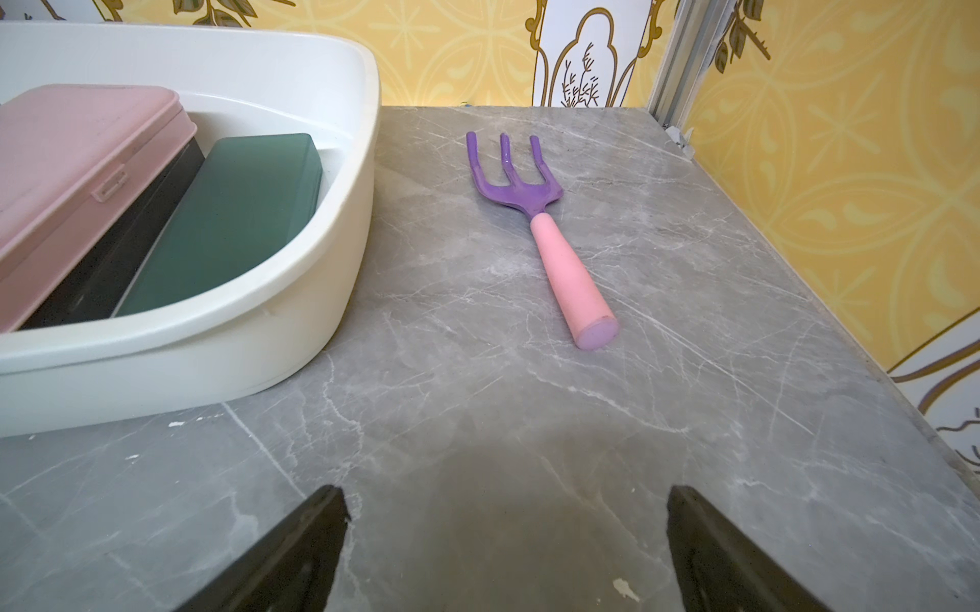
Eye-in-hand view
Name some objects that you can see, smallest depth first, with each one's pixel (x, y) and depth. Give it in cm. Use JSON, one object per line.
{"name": "white plastic bin", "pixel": [244, 335], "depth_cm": 13.1}
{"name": "purple pink hand rake", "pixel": [592, 324], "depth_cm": 19.0}
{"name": "green box", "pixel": [250, 196], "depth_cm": 22.4}

